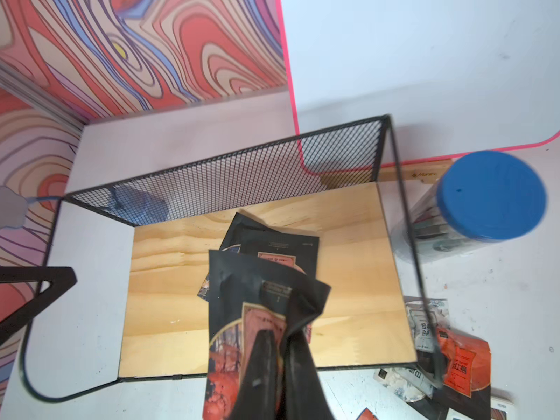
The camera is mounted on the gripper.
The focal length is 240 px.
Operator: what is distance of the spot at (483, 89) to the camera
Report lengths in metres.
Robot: I'd say 0.289 m.
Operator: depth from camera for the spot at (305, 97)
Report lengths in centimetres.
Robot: 31.2 cm from the camera.
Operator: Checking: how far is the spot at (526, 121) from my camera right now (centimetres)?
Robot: Close to 31.0 cm.
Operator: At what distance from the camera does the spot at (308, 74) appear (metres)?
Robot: Roughly 0.292 m.
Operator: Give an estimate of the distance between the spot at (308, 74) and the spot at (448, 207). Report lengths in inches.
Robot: Somewhere around 8.5 in.
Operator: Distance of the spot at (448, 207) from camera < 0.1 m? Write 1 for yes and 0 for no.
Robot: 0
